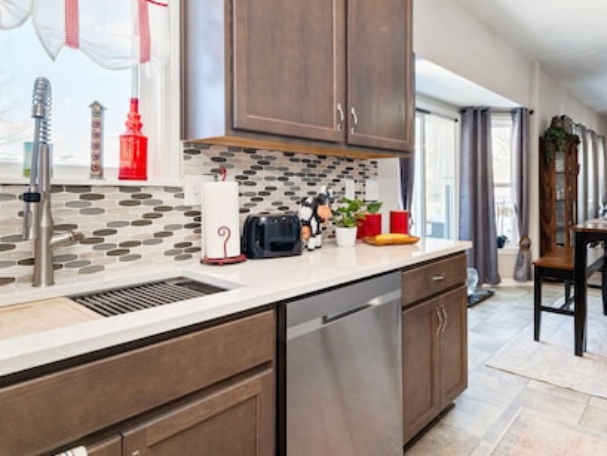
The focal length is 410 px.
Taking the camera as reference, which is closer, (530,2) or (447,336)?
(447,336)

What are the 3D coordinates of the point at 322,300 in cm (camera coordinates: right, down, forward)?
(7, 23, 129)

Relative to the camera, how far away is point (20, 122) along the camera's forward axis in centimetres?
140

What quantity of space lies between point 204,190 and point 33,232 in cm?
52

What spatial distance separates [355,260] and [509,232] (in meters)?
3.81

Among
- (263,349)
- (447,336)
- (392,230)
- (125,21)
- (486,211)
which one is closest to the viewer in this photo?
(263,349)

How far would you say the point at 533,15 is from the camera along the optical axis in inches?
127

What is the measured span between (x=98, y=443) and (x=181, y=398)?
0.17 metres

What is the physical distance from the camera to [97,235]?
4.83 feet

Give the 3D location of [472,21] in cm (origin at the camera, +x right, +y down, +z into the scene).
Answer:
(148, -180, 331)

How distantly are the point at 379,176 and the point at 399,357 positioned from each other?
1.23 meters

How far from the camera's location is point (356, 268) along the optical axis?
57.6 inches

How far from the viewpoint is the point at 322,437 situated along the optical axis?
1327 millimetres

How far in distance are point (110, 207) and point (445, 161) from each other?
3.68 m

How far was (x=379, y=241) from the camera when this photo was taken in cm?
206

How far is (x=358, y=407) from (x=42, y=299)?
1038 mm

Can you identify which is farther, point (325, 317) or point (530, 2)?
point (530, 2)

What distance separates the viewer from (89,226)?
4.77ft

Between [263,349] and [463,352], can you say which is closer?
[263,349]

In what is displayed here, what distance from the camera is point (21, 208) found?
134 centimetres

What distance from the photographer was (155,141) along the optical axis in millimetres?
1653

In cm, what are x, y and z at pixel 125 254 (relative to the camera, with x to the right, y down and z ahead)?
(-60, 9, 153)

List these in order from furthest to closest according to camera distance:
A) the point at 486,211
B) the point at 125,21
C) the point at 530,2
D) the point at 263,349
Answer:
the point at 486,211 > the point at 530,2 > the point at 125,21 > the point at 263,349
